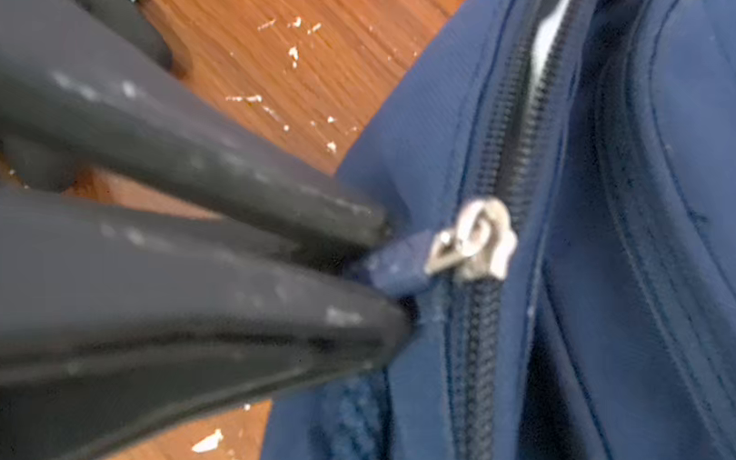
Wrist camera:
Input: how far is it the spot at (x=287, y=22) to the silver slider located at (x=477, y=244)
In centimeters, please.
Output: 27.0 centimeters.
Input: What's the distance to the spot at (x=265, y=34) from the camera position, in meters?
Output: 0.342 meters.
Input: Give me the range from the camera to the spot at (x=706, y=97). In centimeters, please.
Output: 14.5 centimeters.
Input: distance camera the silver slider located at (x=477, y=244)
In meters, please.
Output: 0.102 meters.
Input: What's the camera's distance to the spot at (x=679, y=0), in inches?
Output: 6.0 inches.
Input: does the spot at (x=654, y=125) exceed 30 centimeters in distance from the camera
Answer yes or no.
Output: No.
